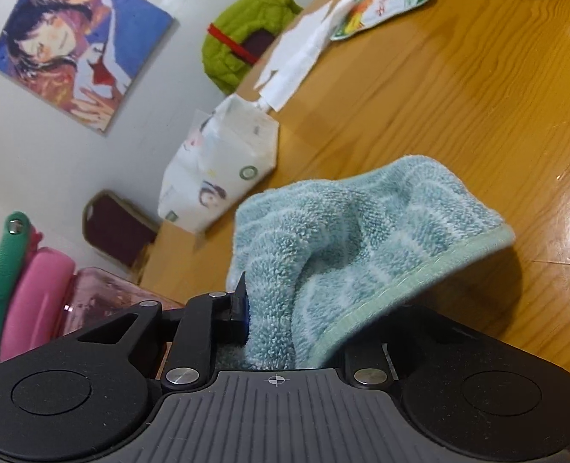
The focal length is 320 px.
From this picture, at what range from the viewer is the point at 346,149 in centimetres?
24.4

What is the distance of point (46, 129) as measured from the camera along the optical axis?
4.637ft

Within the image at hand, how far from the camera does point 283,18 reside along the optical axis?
4.194 feet

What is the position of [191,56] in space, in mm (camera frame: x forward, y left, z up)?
(1477, 505, 936)

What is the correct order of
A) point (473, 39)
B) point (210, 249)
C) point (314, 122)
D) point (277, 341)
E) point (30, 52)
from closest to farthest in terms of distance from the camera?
point (277, 341) → point (473, 39) → point (314, 122) → point (210, 249) → point (30, 52)

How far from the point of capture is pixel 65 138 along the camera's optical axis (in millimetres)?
1481

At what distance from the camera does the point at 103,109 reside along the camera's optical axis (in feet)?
4.84

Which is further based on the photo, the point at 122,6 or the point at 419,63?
the point at 122,6

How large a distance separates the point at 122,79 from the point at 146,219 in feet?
2.76

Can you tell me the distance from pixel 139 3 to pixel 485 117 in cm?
179.1

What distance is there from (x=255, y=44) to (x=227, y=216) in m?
1.29

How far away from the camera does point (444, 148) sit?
0.16 metres

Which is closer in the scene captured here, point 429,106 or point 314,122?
point 429,106

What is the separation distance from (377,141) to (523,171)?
116 mm

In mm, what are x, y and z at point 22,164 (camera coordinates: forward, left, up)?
(1456, 1635, 390)

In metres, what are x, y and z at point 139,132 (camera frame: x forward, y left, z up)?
(1.619, 0.828, 0.553)

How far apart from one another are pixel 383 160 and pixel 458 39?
117 millimetres

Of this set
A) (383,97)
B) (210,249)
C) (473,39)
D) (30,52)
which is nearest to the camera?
(473,39)

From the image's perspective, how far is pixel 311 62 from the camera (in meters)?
0.39

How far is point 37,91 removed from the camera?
4.187 feet

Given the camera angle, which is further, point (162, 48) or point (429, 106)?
point (162, 48)

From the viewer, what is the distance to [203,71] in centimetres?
153.9

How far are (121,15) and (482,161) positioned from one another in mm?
1824
